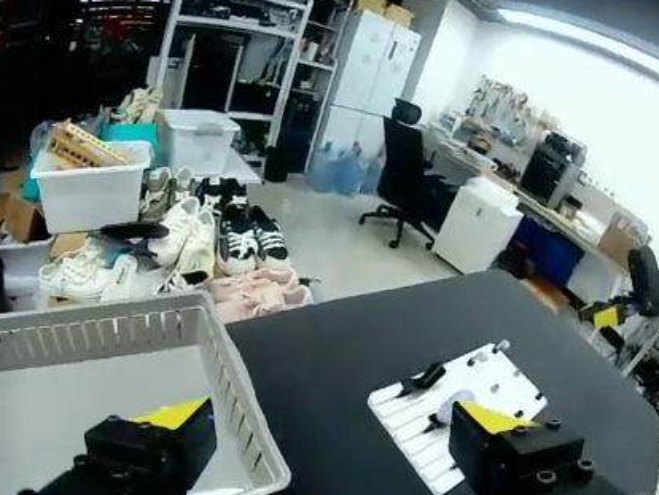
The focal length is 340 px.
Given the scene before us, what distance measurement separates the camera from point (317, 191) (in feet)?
10.570

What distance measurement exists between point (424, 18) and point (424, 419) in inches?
164.65

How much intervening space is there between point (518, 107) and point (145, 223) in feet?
11.836

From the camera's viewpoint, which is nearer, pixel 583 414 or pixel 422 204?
pixel 583 414

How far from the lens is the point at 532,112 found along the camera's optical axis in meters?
2.833

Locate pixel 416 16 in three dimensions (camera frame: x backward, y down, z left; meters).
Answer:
(-3.262, -2.817, -1.007)

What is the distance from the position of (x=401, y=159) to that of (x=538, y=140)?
5.616 ft

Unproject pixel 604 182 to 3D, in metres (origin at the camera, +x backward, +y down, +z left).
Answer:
(-2.263, -0.670, -2.473)

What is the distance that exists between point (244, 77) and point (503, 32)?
2.981 meters

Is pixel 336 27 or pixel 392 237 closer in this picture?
pixel 392 237

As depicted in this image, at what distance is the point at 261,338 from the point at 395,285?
5.799 ft

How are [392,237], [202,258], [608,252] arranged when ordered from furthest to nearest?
[392,237]
[608,252]
[202,258]

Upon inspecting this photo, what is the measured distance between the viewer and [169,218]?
35.41 inches

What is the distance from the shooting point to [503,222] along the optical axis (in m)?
2.143

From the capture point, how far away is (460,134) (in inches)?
139.97

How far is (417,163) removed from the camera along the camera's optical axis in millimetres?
2245

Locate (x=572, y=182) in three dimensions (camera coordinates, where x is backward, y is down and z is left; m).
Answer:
(-2.361, -0.632, -2.118)

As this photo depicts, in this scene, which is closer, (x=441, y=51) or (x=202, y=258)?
(x=202, y=258)

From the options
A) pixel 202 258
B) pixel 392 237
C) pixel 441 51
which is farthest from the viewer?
pixel 441 51

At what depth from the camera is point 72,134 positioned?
2.803 ft

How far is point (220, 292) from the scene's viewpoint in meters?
0.787

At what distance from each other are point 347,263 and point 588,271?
7.450 feet

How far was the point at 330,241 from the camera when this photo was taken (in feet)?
7.978
